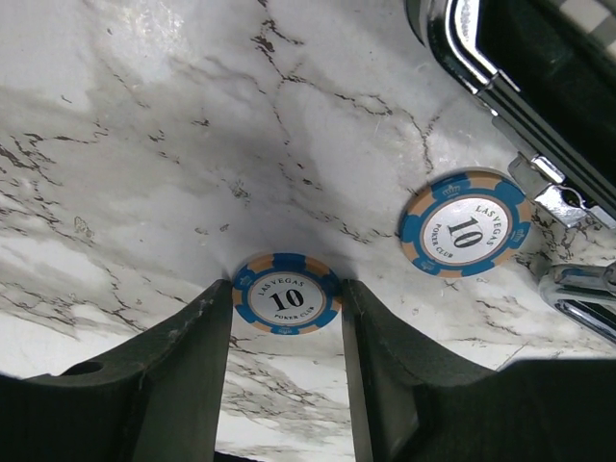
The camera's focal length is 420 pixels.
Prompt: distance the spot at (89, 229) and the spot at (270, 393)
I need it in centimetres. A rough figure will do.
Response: about 11 centimetres

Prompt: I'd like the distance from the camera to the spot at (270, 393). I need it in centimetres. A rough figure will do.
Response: about 19 centimetres

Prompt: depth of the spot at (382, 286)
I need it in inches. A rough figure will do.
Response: about 6 inches

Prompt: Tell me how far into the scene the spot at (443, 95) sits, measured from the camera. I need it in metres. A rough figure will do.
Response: about 0.11 metres

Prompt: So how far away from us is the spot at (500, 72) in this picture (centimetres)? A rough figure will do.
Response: about 7 centimetres

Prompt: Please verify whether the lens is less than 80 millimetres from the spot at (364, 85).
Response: no

